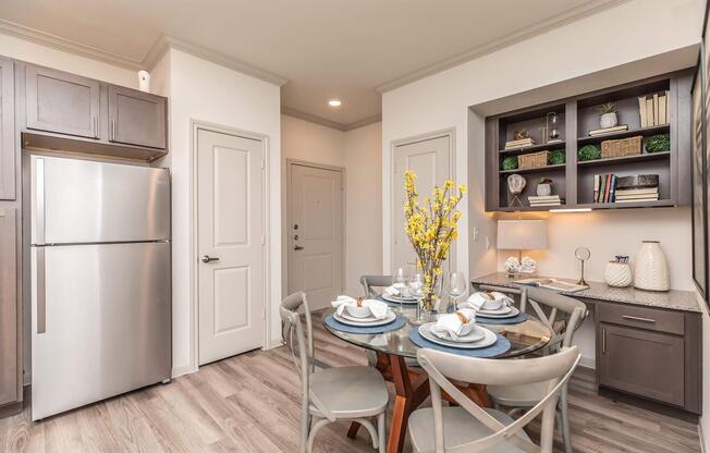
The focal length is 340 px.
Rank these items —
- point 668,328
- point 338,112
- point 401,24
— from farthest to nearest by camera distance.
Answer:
1. point 338,112
2. point 401,24
3. point 668,328

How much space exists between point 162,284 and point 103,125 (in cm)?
130

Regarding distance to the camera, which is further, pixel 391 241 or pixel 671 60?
pixel 391 241

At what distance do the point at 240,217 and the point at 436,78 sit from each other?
93.3 inches

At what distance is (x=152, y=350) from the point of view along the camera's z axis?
266 cm

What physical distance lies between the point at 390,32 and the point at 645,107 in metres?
2.02

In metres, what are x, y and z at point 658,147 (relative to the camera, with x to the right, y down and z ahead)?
(2.22, -0.58, 2.50)

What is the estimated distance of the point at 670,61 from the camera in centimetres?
229

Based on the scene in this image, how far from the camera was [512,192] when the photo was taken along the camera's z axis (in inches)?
130

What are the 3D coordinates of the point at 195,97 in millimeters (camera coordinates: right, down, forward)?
(-1416, -1146, 3037)

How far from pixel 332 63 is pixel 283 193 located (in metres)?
1.85

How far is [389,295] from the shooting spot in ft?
7.34

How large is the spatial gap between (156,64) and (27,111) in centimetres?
116

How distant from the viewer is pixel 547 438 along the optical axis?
3.60ft

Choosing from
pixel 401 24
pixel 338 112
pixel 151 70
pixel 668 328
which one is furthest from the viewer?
pixel 338 112

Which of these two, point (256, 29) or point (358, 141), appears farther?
point (358, 141)

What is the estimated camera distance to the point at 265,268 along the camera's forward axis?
11.5 feet

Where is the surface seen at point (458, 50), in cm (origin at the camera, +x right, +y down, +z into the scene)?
(93, -158, 307)

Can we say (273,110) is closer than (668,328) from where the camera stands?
No

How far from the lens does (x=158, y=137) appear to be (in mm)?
2863

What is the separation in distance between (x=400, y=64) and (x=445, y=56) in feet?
1.42

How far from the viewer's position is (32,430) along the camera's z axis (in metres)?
2.12

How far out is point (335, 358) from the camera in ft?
10.5
